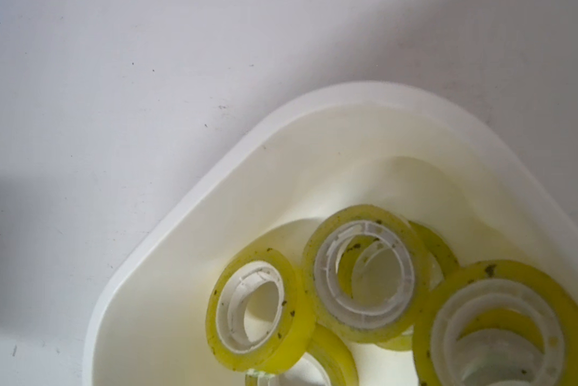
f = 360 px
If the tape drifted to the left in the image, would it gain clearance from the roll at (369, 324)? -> yes
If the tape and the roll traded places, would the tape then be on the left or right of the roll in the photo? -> right
